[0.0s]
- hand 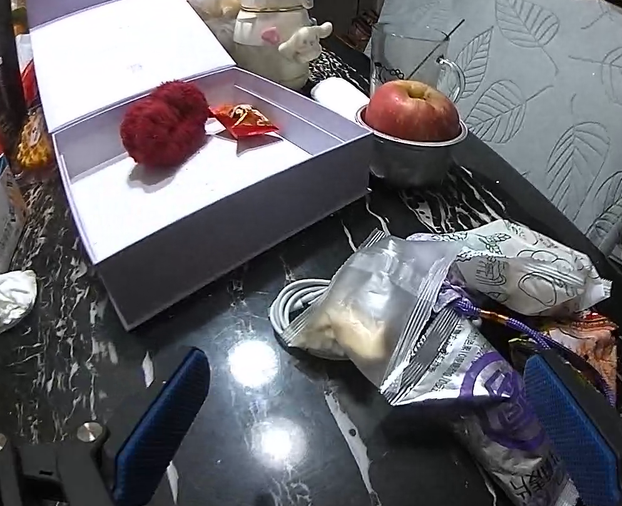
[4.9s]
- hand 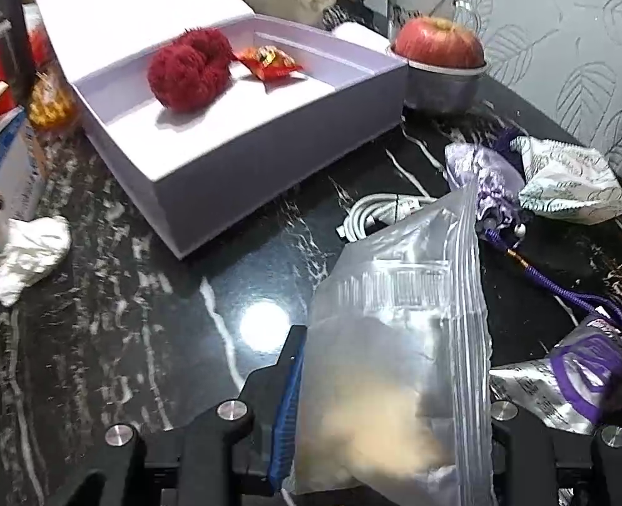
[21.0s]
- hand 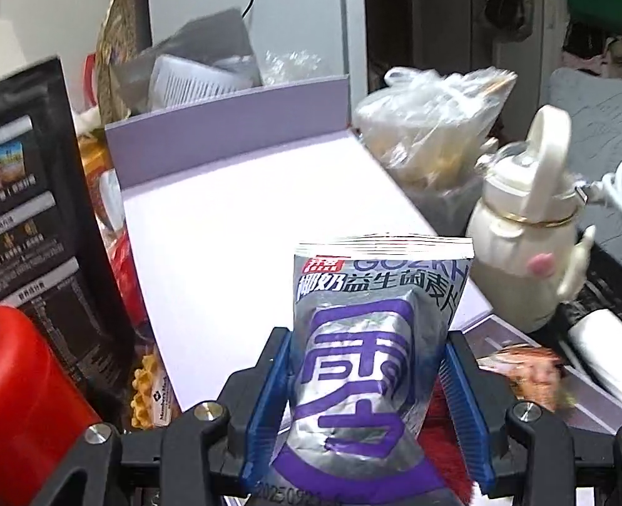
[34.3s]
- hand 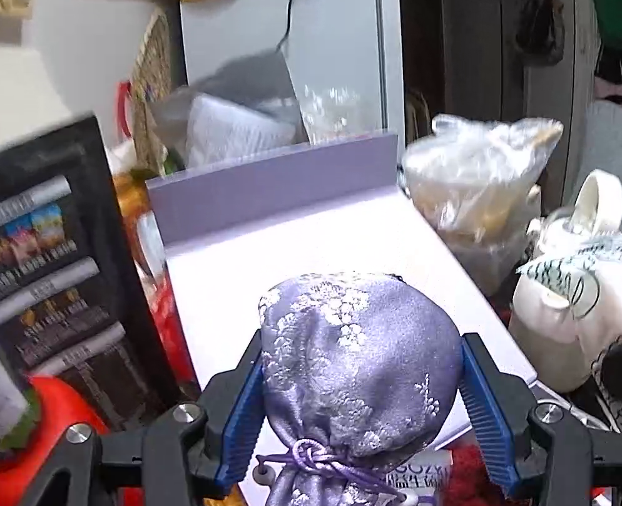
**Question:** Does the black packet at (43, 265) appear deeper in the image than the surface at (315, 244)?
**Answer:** No.

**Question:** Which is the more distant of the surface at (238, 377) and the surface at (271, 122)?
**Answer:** The surface at (271, 122).

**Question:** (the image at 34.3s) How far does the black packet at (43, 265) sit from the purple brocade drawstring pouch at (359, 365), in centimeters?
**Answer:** 21.4 centimetres.

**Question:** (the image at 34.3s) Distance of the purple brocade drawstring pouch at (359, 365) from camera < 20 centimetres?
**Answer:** Yes.

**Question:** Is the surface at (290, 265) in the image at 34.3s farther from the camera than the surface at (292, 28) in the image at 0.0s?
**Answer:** No.

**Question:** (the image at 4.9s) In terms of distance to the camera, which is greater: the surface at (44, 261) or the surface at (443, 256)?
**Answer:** The surface at (44, 261).

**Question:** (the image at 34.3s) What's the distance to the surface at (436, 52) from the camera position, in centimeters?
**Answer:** 317.3 centimetres.

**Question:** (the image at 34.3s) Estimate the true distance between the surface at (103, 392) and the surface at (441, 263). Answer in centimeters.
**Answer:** 28.2 centimetres.

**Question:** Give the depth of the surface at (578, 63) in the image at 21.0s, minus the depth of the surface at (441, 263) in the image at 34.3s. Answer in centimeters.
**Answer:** 99.1 centimetres.

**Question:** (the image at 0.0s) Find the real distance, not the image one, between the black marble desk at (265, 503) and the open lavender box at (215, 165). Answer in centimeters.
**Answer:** 28.6 centimetres.

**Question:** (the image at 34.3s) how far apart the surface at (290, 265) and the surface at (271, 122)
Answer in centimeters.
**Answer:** 18.9 centimetres.

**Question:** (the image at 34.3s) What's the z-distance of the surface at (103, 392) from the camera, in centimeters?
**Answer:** 23.3 centimetres.

